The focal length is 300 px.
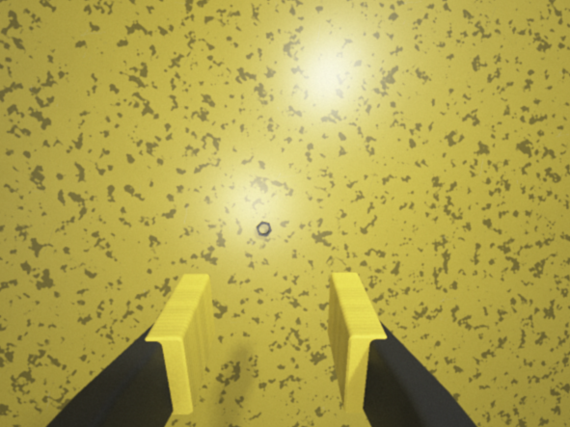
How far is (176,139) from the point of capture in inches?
7.85

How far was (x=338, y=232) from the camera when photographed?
0.21m

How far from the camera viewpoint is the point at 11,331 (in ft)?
0.64

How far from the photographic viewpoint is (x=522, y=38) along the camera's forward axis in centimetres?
22.3

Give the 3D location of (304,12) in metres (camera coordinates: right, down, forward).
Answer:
(0.013, -0.138, 0.205)

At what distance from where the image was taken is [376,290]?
0.723 feet

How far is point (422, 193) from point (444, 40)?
4.40 inches

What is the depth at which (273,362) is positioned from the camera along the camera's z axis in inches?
8.45

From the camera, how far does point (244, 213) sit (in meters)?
0.21

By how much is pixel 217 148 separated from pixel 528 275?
0.830 ft

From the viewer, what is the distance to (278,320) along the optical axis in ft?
0.70

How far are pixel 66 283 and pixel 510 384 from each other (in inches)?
13.18

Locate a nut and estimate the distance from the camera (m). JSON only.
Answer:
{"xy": [263, 234], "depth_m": 0.204}

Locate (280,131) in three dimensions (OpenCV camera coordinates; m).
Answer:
(-0.003, -0.057, 0.207)
